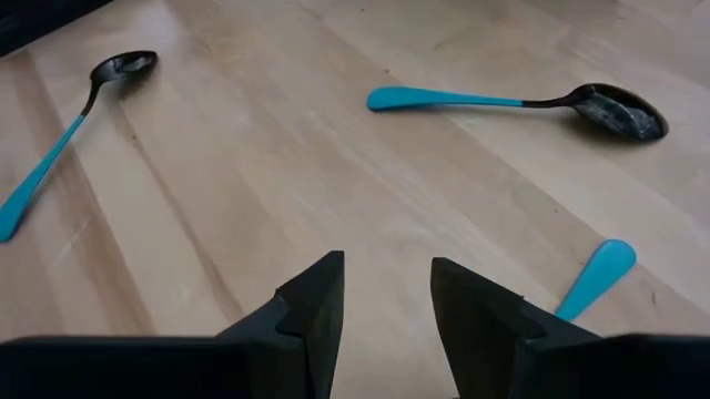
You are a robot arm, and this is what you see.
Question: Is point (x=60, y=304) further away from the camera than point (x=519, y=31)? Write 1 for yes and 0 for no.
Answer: 0

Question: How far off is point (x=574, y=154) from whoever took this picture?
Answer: 231 mm

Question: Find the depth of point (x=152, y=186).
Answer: 263 mm

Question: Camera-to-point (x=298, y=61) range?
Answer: 307 mm

